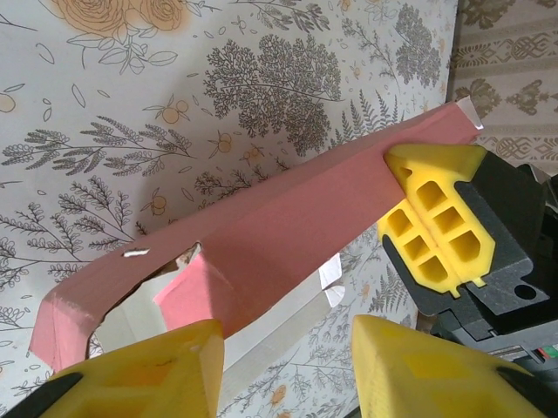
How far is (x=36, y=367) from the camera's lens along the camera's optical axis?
0.20 metres

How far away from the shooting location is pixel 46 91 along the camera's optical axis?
0.603 ft

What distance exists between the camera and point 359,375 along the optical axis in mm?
86

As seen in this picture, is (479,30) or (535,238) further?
(479,30)

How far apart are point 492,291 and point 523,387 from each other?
0.242 ft

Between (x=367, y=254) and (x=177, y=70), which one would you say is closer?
(x=177, y=70)

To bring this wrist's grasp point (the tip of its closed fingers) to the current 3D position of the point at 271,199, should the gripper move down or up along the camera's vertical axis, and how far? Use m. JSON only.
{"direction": "up", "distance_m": 0.037}

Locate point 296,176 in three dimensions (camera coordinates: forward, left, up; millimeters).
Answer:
(139, -6, 14)

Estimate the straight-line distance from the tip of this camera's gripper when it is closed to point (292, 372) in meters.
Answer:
0.31

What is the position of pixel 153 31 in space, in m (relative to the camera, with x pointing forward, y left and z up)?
(0.216, 0.082, 0.114)

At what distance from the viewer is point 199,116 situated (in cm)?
24.7

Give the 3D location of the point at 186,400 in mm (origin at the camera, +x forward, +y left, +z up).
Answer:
(62, 18, -35)

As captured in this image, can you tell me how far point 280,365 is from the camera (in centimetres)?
35.2

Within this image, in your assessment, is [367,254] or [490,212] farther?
[367,254]

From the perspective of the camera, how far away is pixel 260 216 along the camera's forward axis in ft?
0.34

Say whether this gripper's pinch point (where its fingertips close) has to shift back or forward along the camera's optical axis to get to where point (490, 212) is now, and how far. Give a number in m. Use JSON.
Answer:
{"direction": "forward", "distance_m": 0.023}

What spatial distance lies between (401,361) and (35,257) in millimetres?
207

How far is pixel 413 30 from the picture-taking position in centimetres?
42.0

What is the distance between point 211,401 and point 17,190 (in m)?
0.17

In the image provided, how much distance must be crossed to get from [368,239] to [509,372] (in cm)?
37.0

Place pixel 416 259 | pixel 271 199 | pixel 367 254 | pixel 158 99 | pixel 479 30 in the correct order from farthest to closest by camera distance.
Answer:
pixel 479 30 → pixel 367 254 → pixel 158 99 → pixel 416 259 → pixel 271 199

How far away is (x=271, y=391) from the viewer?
349 mm

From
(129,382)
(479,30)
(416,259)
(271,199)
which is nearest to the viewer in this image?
(129,382)

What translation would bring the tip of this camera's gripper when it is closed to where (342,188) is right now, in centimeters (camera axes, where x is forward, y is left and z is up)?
(3.3, -2.1, 4.2)

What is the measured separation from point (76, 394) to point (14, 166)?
0.561ft

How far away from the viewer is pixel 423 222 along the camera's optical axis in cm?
13.8

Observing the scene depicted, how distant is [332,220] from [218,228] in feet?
0.13
